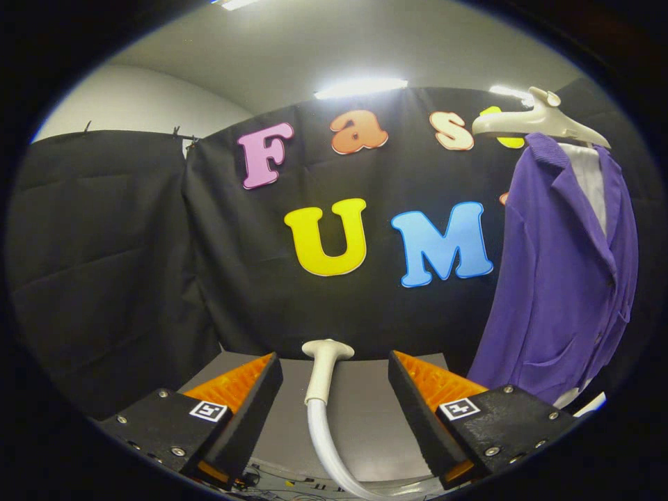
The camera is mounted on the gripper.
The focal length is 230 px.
The segment joining the worktop at (x=362, y=418) and the spot at pixel (x=412, y=275) has a length of 0.644 m.
The distance from the camera to the worktop at (x=362, y=418) comes out to 0.246 m.
The spot at pixel (x=318, y=108) appears at a camera distance of 0.839 m.
The spot at pixel (x=203, y=144) sits 0.865 m from the camera.
Comparing how far the spot at pixel (x=438, y=175) and the spot at pixel (x=299, y=343) are from the camera, the nearer is the spot at pixel (x=438, y=175).
Seen from the camera, the spot at pixel (x=470, y=285) lies at a depth of 0.755 m.
